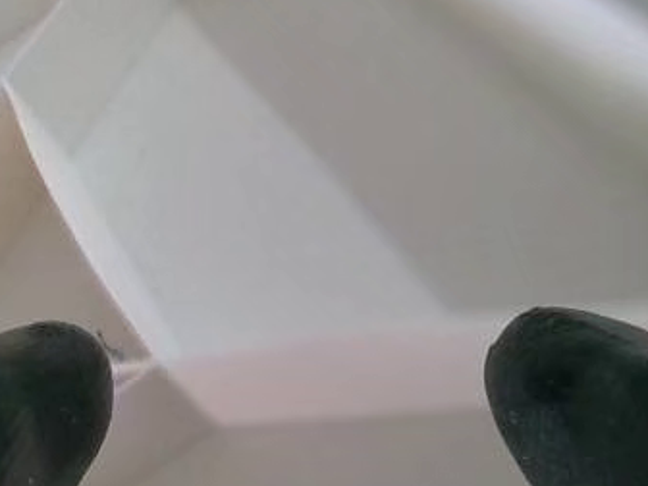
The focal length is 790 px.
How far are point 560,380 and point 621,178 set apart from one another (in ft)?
0.29

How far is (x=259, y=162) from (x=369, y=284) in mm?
46

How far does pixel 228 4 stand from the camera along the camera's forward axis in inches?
8.80

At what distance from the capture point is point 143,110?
20.7cm

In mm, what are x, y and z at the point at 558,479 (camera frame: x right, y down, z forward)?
(25, 25, 84)

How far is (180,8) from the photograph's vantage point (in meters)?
0.23

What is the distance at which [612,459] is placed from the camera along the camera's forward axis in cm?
7.5

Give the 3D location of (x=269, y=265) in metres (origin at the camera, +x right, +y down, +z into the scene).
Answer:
(-0.012, 0.005, 0.173)

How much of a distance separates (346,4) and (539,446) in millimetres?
152

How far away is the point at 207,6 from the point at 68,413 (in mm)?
167

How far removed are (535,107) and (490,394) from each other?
95mm

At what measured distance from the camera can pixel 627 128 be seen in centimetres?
16.7

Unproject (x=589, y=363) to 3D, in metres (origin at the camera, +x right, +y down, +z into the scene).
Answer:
(0.027, 0.012, 0.083)

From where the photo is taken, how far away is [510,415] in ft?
0.31

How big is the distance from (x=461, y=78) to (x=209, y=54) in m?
0.07

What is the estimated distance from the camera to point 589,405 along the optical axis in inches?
3.13

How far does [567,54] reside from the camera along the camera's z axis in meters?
0.18

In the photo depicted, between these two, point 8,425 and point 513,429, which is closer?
point 8,425

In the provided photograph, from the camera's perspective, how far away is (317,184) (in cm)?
18.5

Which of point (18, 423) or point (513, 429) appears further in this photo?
point (513, 429)
